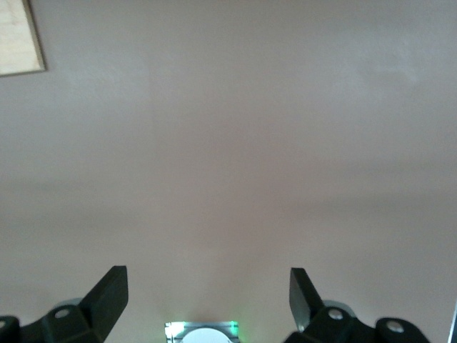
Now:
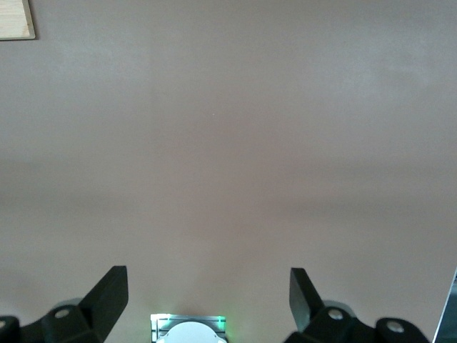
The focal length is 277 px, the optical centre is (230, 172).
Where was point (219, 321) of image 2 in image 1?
[232, 326]
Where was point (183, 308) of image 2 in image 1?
[196, 315]
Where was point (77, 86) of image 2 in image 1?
[84, 110]
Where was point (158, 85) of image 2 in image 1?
[158, 103]
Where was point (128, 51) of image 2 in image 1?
[128, 74]
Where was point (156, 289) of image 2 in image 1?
[168, 298]
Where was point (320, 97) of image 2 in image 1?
[312, 102]
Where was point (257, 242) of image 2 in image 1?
[263, 246]
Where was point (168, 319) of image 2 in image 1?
[183, 327]
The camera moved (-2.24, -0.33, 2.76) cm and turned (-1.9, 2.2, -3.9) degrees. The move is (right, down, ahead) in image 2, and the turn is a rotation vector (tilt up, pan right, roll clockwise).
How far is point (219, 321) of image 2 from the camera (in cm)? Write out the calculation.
In image 1: (232, 326)
Lens distortion: small
Corrected for the turn = (232, 326) rotated by (1.9, -2.2, 3.9) degrees = (211, 314)
Disparity in x = 211 − 219 = -8 px, too small to triangulate
Depth by eye ≈ 73.2 cm
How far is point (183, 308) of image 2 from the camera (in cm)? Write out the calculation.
In image 1: (196, 315)
Lens distortion: small
Corrected for the turn = (196, 315) rotated by (1.9, -2.2, 3.9) degrees = (177, 301)
Disparity in y = 301 − 308 = -7 px, too small to triangulate
Depth by eye ≈ 71.9 cm
